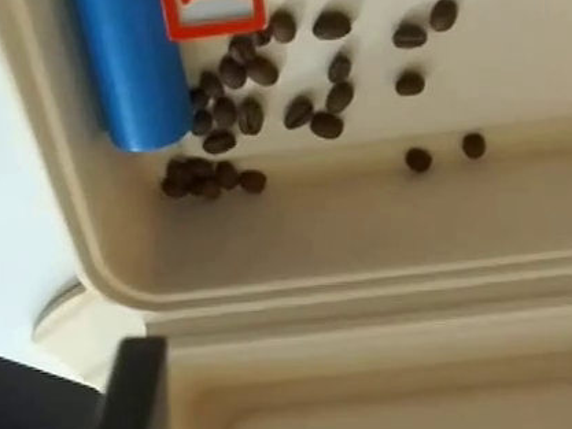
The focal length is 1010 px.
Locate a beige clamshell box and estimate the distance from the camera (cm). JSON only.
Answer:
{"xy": [541, 246], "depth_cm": 35.2}

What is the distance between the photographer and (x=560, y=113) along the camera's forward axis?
36.0 cm

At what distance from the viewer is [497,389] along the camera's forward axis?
0.382 meters

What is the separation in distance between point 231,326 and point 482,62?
0.126 metres

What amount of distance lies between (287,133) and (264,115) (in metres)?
0.012

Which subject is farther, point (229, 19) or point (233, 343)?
point (233, 343)

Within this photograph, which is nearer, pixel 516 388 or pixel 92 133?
pixel 92 133

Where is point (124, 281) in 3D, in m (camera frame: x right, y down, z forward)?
(-0.057, 0.024, 0.352)

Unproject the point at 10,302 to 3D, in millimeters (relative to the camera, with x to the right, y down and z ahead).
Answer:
(-115, 37, 411)

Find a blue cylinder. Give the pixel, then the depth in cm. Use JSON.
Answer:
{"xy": [130, 52], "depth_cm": 30.9}

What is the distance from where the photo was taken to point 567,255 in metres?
0.349

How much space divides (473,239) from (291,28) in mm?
98

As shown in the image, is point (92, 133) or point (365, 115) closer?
point (92, 133)

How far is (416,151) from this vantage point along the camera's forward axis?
36.6cm

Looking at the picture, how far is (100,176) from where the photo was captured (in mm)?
339

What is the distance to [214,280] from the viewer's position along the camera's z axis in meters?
0.358

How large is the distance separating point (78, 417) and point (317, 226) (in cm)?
50.3

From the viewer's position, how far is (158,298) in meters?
0.357

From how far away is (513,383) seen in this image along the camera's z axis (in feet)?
1.254
